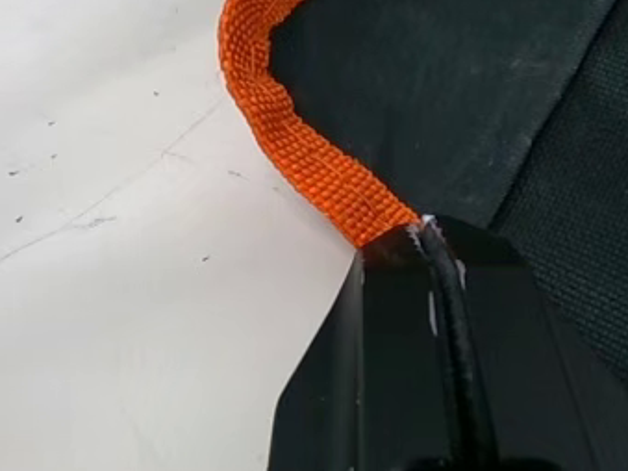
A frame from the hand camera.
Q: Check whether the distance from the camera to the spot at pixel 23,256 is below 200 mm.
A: Yes.
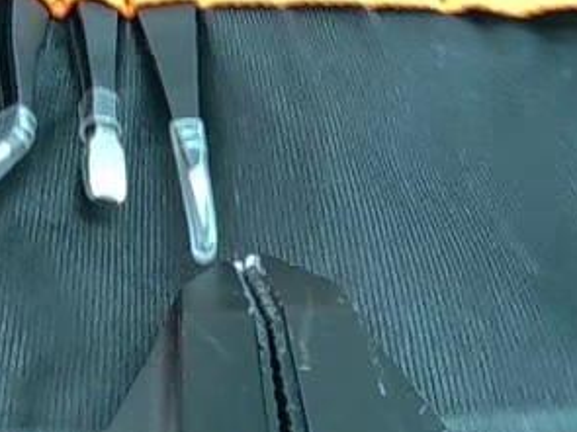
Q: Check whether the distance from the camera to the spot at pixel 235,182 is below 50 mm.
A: No.
